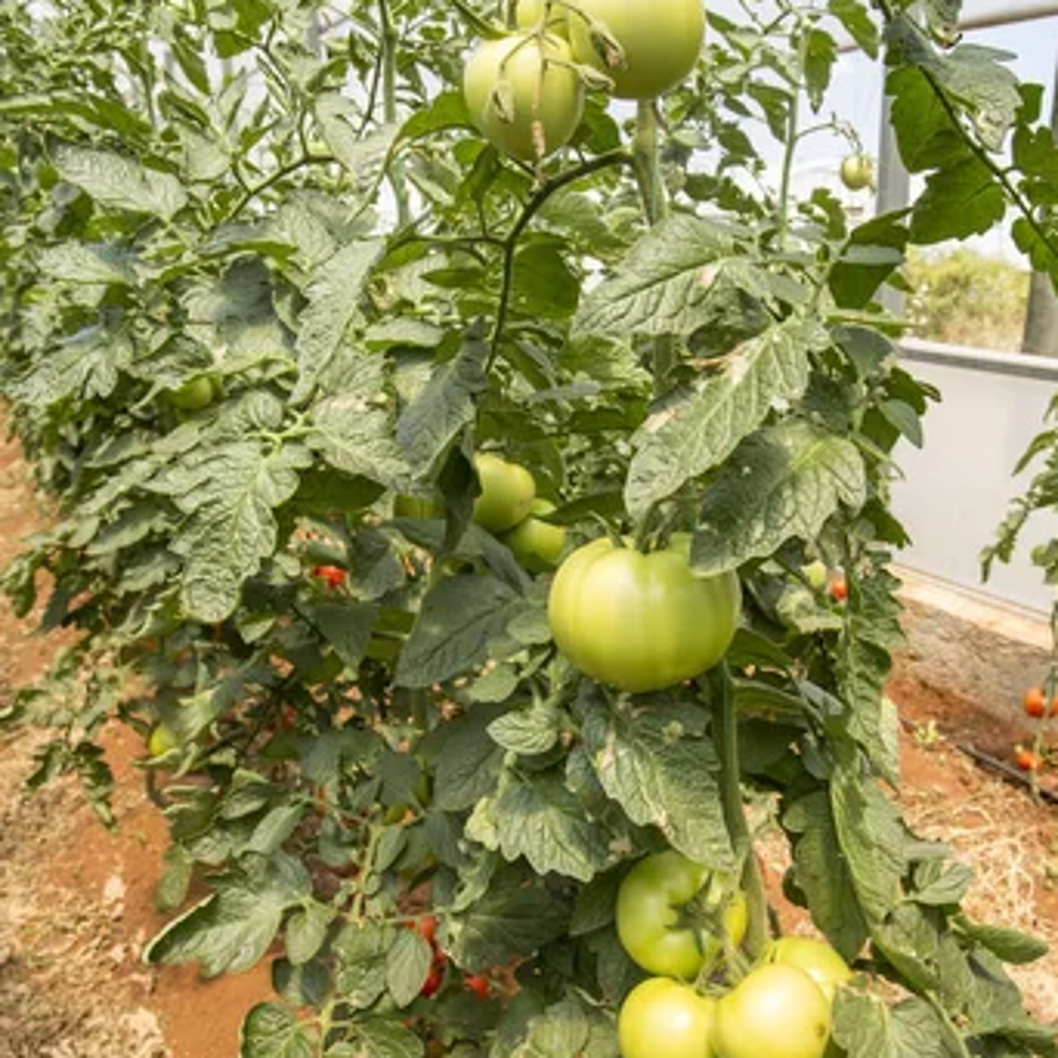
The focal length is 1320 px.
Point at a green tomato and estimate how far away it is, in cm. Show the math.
Location: (641, 614)
Opposite edges: (552, 604), (737, 623)
Span in the image = √((737 - 552)² + (623 - 604)²) = 186 px
Actual span ≈ 7.8 cm
Distance = focal length × actual span / span in the image = 1320 × 7.8 / 186 = 55.4 cm
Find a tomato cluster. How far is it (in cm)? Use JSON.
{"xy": [731, 1016], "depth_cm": 61.5}
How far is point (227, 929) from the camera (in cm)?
79.4
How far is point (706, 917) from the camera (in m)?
0.67
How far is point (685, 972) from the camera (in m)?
0.67
